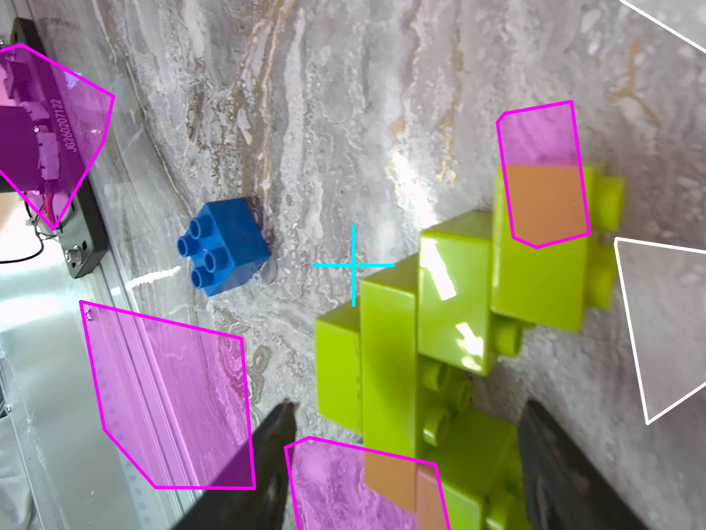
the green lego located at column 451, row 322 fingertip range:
28mm
